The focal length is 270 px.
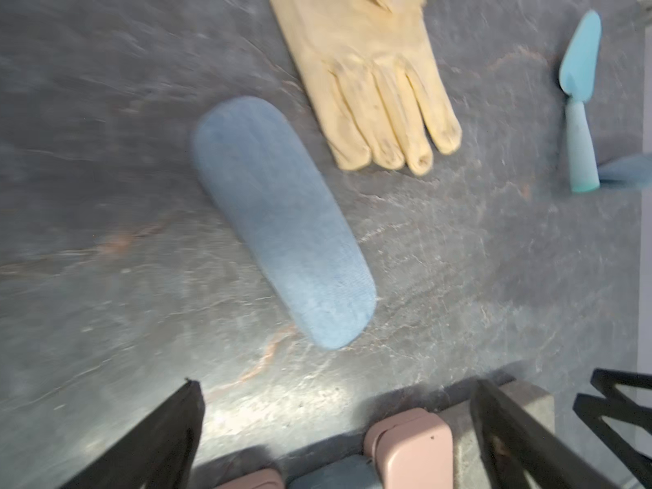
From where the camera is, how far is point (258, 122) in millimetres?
157

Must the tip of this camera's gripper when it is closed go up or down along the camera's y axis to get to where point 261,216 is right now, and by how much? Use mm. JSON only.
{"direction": "up", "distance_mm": 64}

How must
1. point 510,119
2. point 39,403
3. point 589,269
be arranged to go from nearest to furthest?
point 39,403 < point 510,119 < point 589,269

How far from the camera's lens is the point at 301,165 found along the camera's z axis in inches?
6.44

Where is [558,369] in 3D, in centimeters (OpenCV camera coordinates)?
(29.0, 14.6, 33.9)

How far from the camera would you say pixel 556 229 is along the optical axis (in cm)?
33.1

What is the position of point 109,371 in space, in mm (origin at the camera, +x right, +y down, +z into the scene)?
(-124, 68, 159)

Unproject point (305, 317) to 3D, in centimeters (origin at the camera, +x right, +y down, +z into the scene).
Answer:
(-1.2, 4.2, 16.9)

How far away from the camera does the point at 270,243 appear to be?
0.526 ft

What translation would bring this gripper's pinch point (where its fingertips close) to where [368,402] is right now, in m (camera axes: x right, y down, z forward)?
(0.034, 0.073, 0.132)

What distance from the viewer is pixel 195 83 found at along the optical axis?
173mm

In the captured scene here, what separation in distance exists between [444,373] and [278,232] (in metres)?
0.212

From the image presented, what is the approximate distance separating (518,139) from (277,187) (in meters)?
0.292

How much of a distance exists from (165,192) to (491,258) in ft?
0.980

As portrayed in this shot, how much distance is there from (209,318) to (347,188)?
13.2 cm

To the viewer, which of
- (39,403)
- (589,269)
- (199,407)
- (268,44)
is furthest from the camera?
(589,269)

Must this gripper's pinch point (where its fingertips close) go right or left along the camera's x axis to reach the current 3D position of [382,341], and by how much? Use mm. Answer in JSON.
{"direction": "right", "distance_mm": 47}

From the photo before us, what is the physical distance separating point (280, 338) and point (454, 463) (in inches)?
6.88

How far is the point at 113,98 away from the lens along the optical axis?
157mm

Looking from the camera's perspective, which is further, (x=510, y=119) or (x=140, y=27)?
(x=510, y=119)

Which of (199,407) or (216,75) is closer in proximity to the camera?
(199,407)

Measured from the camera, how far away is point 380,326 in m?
0.232

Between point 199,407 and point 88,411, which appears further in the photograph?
point 88,411

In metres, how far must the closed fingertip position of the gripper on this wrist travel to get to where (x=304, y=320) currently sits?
0.076

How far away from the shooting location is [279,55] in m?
0.194

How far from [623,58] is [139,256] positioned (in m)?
0.655

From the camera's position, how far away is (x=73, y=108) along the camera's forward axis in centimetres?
15.0
